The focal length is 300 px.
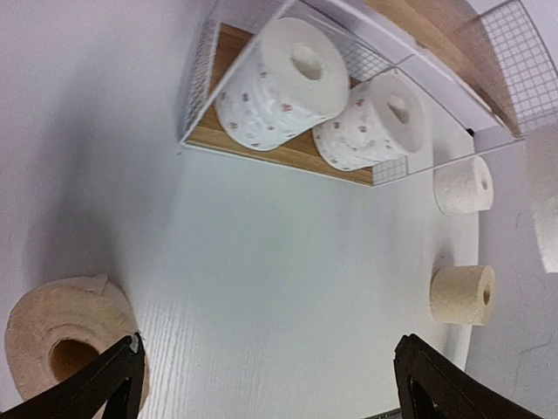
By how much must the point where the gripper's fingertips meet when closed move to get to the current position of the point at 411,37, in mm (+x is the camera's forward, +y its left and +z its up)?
(64, -92, 161)

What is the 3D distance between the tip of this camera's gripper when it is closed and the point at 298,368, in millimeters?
304

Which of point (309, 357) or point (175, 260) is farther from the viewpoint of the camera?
point (309, 357)

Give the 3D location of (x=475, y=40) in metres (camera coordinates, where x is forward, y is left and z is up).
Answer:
(0.220, -0.209, 0.167)

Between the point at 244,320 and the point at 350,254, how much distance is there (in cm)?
18.2

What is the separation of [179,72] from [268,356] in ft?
1.20

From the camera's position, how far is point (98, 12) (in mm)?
283

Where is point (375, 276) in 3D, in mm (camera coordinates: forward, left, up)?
(437, -164, -112)

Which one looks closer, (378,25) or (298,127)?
(378,25)

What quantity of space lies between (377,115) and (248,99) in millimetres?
140

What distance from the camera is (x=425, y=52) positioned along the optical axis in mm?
163

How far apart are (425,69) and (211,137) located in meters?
0.56

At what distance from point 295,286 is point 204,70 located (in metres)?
0.28

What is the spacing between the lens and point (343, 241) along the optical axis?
16.30 inches

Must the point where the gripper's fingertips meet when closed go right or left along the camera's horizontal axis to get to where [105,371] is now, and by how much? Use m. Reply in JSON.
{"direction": "left", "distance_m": 0.048}

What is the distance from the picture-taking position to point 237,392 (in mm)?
304

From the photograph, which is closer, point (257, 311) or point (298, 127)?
point (298, 127)

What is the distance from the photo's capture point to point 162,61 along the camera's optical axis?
321mm

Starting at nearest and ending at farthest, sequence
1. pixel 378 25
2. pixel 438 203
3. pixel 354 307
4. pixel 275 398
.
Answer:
1. pixel 378 25
2. pixel 275 398
3. pixel 354 307
4. pixel 438 203

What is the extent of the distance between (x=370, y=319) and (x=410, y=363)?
0.38m

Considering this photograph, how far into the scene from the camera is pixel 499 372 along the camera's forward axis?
516 millimetres

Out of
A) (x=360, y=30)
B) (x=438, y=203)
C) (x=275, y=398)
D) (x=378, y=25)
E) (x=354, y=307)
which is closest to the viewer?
(x=378, y=25)

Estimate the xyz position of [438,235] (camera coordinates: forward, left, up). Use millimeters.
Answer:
(548, -347, -63)

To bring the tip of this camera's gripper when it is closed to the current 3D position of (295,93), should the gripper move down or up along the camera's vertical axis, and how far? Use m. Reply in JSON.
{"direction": "up", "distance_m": 0.149}

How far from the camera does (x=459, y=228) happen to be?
0.61 m

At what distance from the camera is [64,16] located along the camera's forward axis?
0.853 feet

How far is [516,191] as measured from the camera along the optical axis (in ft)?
2.03
